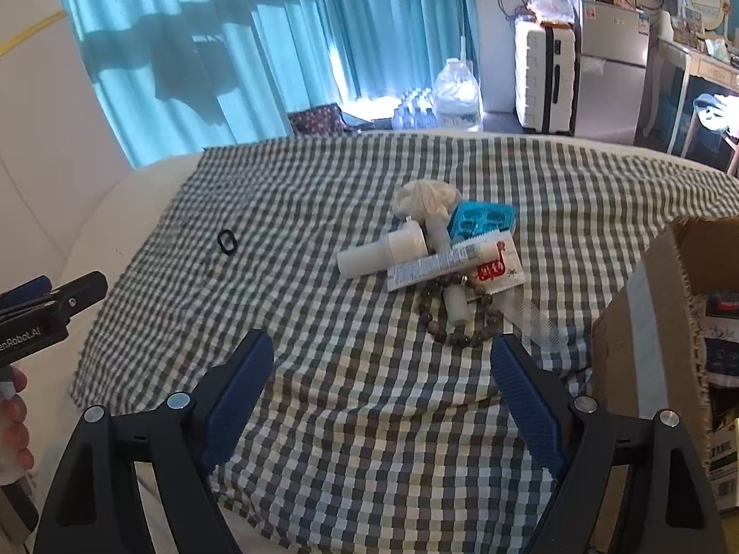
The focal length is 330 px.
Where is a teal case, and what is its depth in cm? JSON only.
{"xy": [482, 221], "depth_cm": 34.6}
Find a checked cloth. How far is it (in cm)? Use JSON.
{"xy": [362, 400], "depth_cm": 27.3}
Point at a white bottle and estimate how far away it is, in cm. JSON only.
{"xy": [381, 254], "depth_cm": 35.2}
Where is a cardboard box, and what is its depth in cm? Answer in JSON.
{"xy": [650, 310], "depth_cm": 15.7}
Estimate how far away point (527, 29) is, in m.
1.196
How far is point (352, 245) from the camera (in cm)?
40.4
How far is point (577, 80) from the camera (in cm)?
129.8
